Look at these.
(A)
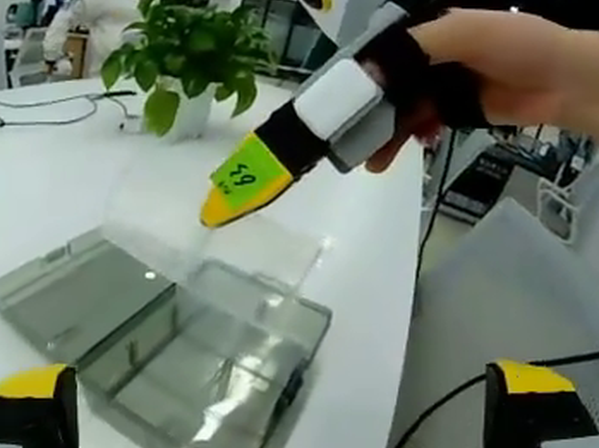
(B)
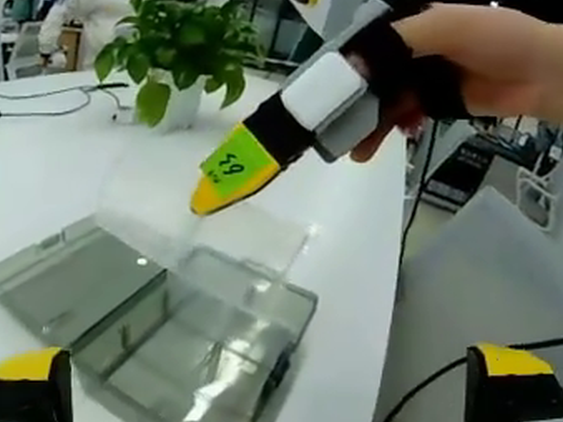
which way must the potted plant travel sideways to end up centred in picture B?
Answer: Right
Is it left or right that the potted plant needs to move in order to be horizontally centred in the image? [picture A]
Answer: Right
